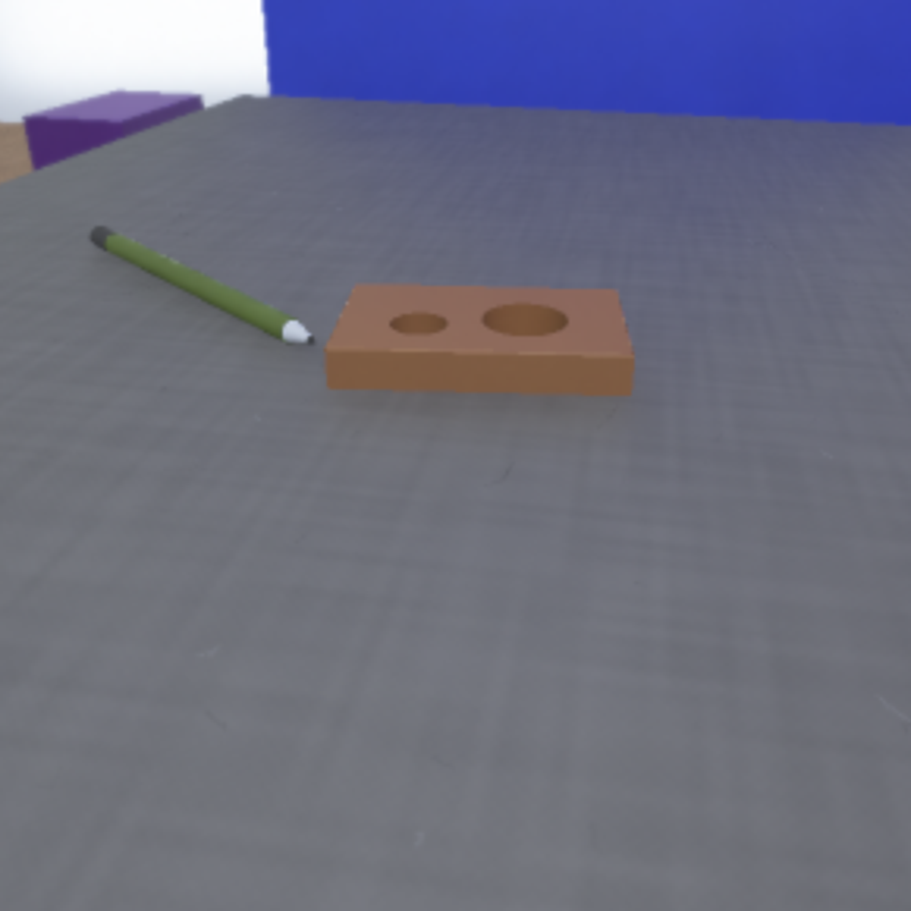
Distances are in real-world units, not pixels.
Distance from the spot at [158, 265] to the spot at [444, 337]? 13cm
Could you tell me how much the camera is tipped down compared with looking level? 31 degrees
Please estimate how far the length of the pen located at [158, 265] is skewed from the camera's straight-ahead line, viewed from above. 43 degrees
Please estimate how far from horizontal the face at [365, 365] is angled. 88 degrees
